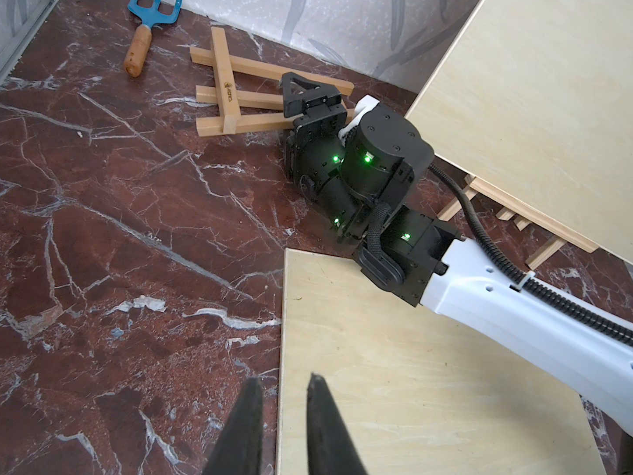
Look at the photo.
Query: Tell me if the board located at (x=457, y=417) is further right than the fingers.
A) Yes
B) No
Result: A) Yes
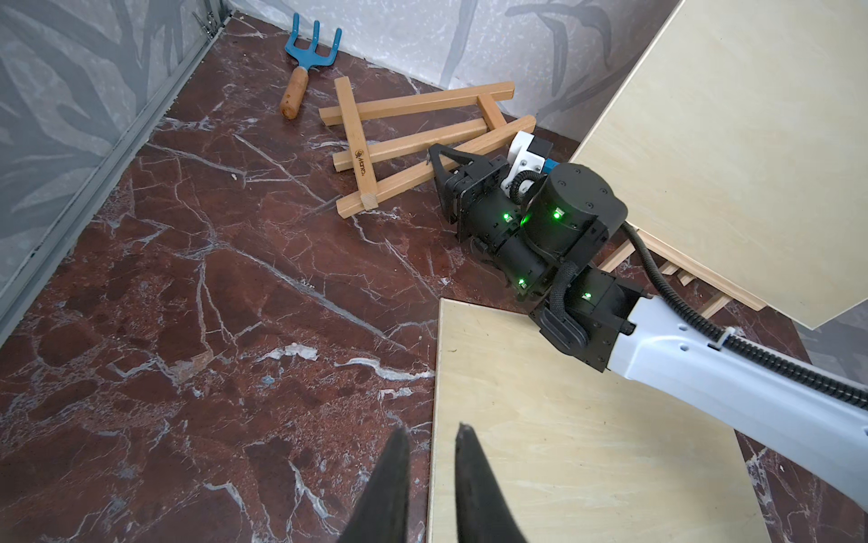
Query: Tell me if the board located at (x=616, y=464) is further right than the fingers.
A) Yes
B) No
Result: A) Yes
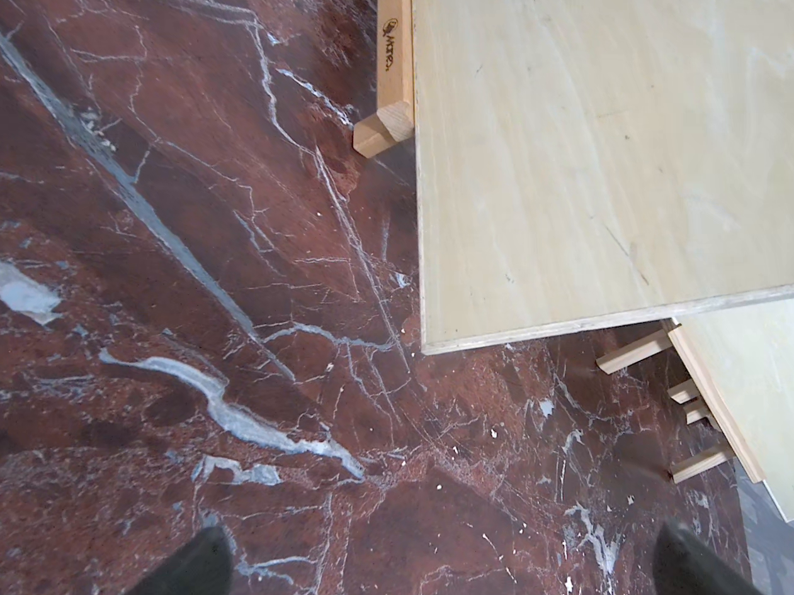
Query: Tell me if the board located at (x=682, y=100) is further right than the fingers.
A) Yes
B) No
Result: A) Yes
